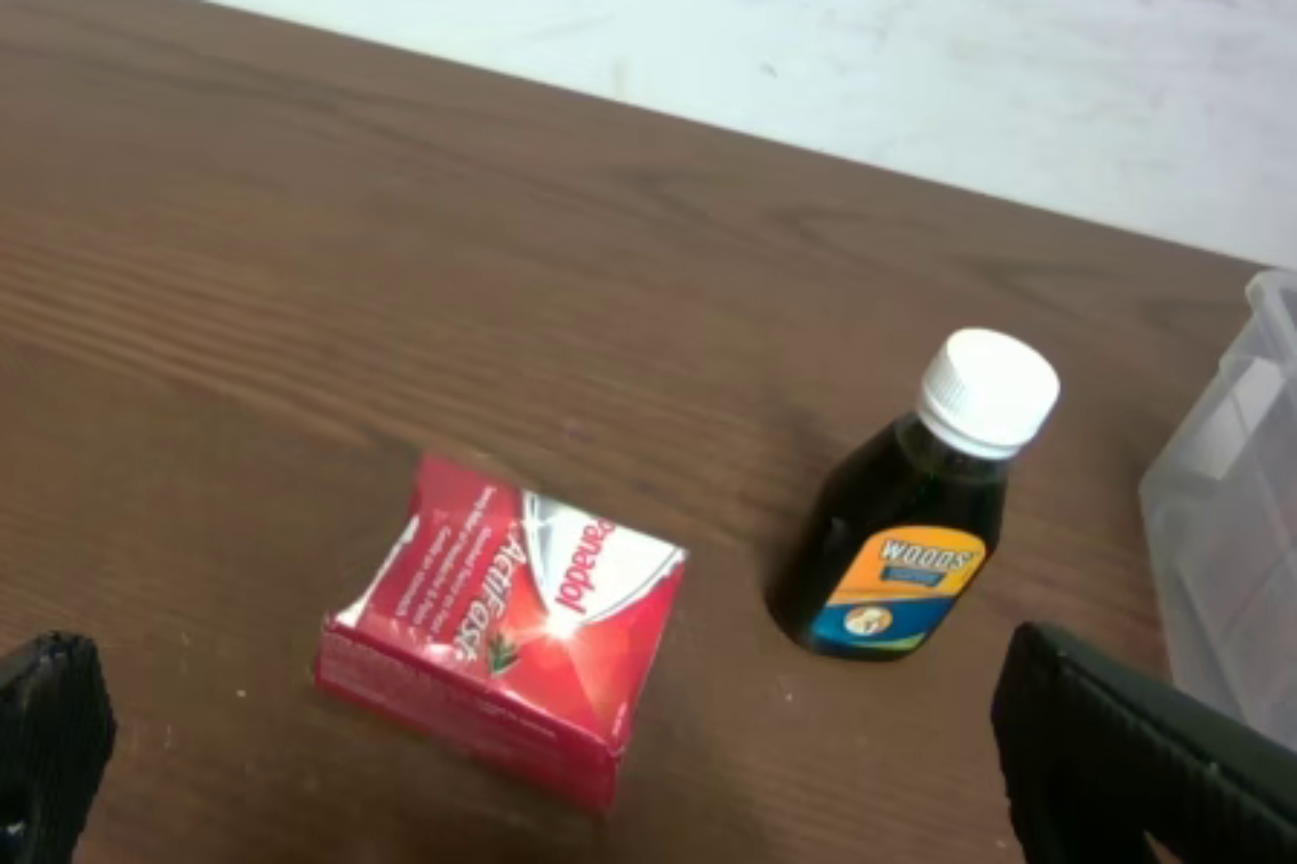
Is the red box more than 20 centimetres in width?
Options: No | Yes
No
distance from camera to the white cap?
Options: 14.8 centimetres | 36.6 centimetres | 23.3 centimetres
23.3 centimetres
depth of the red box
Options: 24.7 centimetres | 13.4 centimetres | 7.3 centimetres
24.7 centimetres
